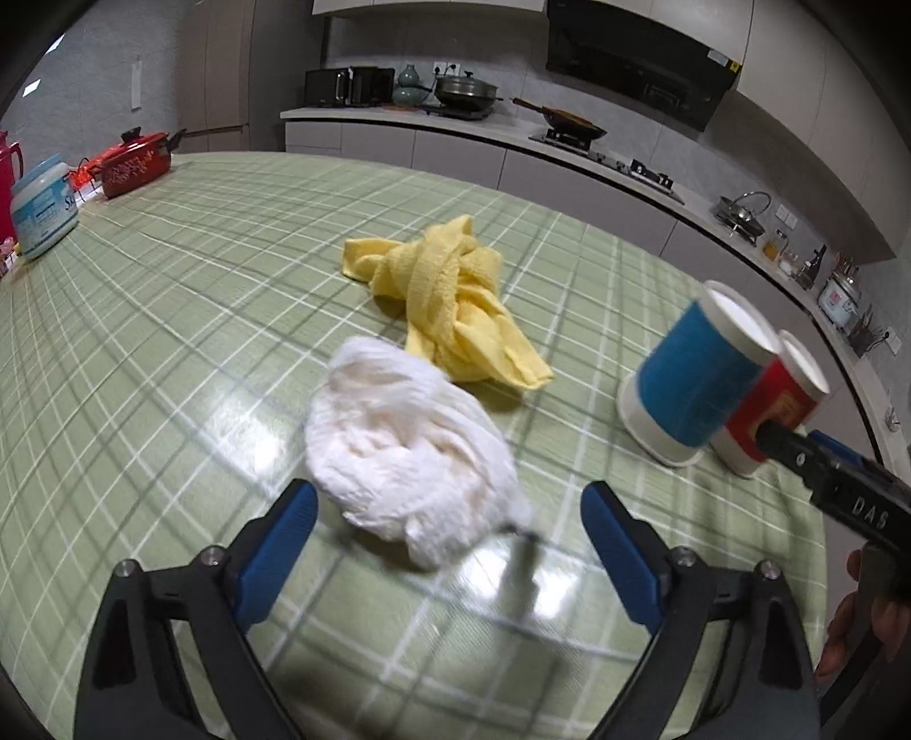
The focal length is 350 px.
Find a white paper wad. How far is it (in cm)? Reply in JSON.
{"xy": [407, 456], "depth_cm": 11.2}
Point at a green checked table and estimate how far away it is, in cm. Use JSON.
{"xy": [171, 319], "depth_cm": 17.3}
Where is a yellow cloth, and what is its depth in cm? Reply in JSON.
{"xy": [450, 302], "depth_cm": 16.2}
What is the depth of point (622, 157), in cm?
134.0
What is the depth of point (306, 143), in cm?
145.4
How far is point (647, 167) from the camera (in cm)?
133.3
